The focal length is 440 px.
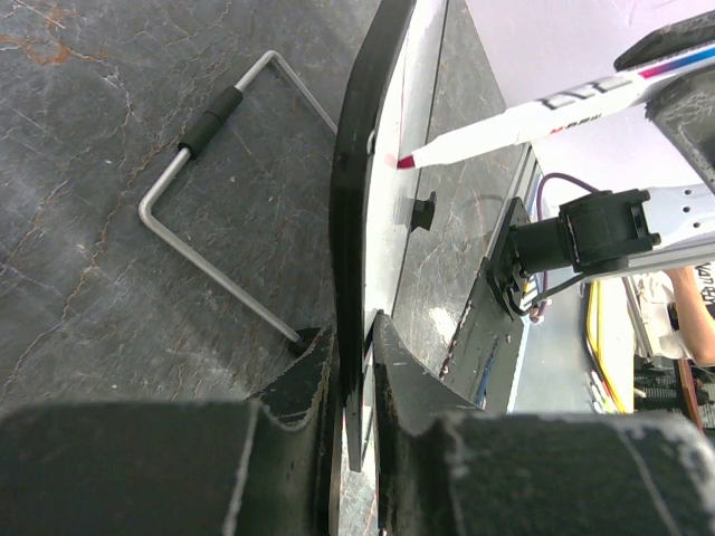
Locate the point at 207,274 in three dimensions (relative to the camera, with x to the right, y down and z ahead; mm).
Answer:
(-75, 2, 209)

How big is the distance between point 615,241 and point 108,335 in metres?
0.47

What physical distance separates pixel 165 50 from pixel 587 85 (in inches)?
7.70

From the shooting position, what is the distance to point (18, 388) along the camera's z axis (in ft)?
0.47

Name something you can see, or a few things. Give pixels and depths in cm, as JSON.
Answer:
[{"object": "black sleeve", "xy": [211, 122], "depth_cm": 22.2}]

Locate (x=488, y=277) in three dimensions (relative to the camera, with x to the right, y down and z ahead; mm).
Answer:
(137, 9, 483)

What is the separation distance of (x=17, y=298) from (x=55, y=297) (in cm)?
1.1

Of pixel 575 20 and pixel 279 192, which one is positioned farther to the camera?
pixel 575 20

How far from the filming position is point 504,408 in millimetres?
442

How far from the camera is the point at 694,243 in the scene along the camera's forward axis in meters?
0.74

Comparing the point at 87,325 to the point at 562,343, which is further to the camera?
the point at 562,343

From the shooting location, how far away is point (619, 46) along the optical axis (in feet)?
2.05

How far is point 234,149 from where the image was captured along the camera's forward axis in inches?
9.36

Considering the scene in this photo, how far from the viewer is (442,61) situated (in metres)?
0.52

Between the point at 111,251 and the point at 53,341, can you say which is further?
the point at 111,251

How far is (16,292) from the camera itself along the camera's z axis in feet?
0.49

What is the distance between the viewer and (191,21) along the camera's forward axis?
23.3 centimetres

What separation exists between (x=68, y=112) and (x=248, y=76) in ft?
0.35
